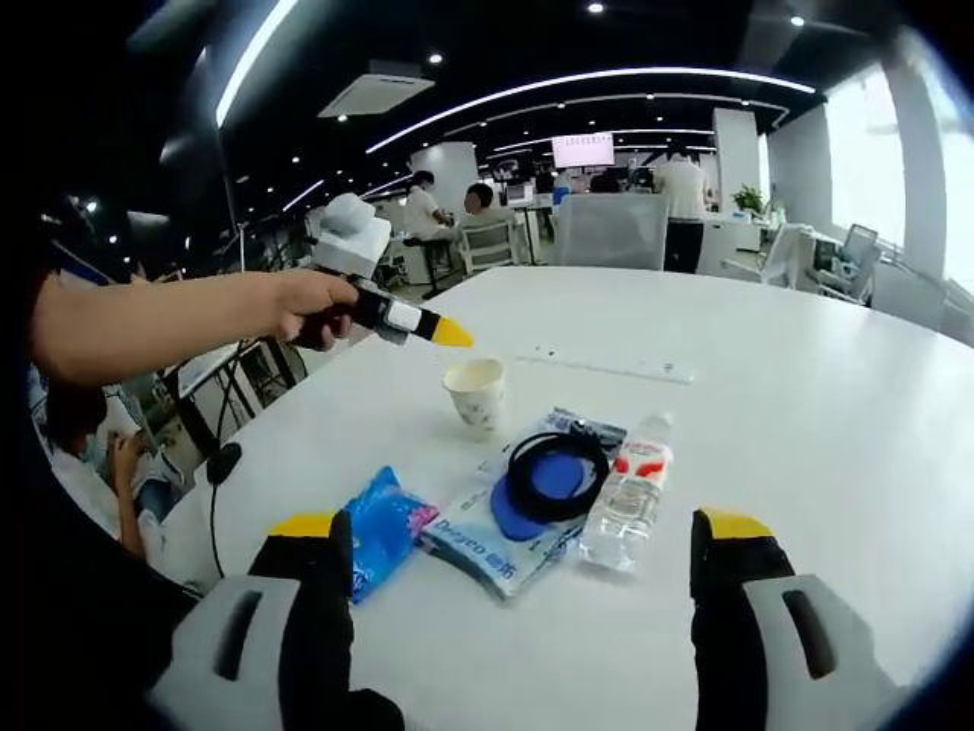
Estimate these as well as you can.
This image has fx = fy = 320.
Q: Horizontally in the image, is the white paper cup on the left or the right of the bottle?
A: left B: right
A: A: left
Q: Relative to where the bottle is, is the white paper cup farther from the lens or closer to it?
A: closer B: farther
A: B: farther
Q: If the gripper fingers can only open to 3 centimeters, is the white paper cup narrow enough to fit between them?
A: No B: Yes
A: A: No
